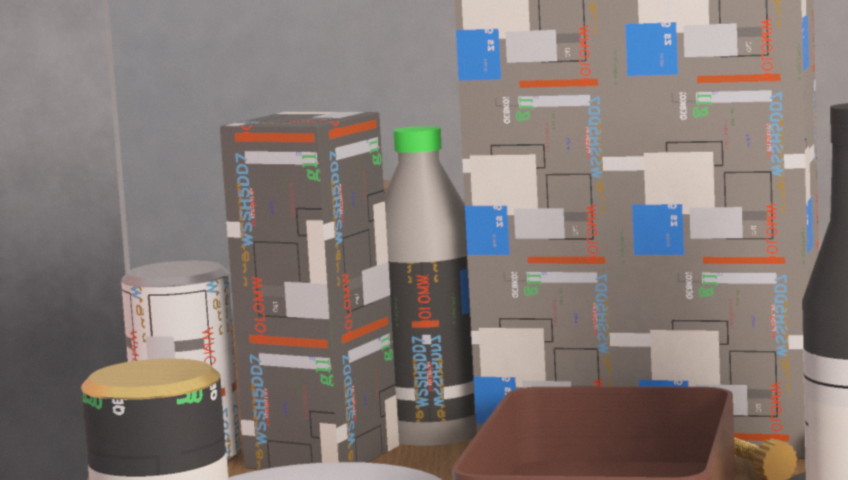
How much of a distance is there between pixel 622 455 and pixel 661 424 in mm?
31

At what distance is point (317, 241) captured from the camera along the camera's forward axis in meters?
1.154

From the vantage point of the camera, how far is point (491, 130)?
118.5cm

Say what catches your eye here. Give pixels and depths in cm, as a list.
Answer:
- bottle [429,295]: 122.2 cm
- box [310,287]: 116.2 cm

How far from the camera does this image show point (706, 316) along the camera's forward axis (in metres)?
1.165

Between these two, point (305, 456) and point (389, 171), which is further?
point (389, 171)

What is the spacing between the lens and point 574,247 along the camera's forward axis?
118.2cm

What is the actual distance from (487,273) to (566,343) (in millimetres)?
64

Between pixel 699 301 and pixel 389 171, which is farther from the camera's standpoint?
pixel 389 171

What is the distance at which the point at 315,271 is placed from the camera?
115.9cm

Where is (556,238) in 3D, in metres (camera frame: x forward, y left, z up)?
(1.185, -0.080, 0.001)

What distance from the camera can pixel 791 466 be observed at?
3.676 ft

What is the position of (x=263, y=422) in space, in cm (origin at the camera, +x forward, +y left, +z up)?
(119.6, 9.8, -11.1)

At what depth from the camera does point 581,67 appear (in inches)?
45.74

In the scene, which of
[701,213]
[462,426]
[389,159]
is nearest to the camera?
[701,213]

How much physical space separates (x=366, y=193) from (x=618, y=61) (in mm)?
173

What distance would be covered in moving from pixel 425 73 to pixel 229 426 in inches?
104.49

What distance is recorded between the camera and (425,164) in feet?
4.032
